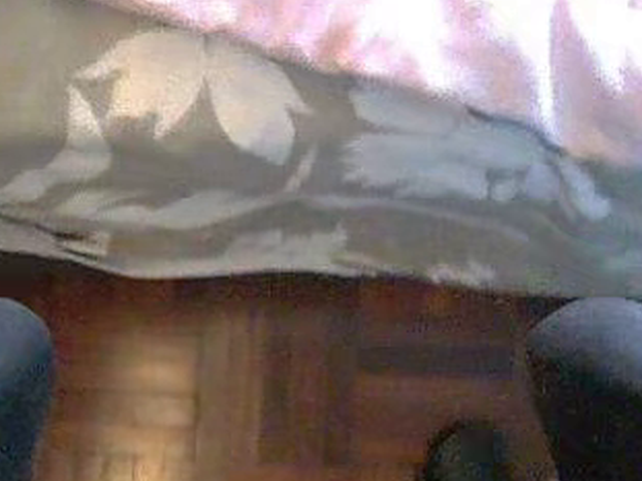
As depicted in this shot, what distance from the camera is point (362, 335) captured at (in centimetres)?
67.7

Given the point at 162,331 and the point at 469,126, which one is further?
the point at 162,331

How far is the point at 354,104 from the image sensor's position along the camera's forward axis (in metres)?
0.31

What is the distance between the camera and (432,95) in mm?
308

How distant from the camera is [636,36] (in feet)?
0.85

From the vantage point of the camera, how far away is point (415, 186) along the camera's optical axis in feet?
1.25

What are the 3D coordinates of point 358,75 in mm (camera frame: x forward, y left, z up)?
(279, -11, 54)

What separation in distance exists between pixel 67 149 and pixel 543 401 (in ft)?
0.84

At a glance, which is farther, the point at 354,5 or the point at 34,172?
the point at 34,172

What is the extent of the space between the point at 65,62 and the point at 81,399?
0.44 metres

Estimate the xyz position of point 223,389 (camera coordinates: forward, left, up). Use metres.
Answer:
(0.674, 0.081, -0.122)

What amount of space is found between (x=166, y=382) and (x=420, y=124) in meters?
0.42

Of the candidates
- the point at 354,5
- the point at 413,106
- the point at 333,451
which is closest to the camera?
the point at 354,5

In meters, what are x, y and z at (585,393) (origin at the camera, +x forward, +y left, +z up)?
(0.095, -0.029, -0.017)

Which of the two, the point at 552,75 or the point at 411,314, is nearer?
the point at 552,75

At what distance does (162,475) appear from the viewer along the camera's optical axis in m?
0.67

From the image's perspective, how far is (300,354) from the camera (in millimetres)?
676

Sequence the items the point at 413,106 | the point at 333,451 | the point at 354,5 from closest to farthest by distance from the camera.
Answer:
the point at 354,5 < the point at 413,106 < the point at 333,451

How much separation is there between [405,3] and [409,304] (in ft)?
1.44

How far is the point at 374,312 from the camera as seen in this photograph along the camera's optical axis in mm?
679

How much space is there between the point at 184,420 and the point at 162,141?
40.5 cm

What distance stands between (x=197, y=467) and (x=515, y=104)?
478mm

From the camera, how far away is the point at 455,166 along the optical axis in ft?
1.19
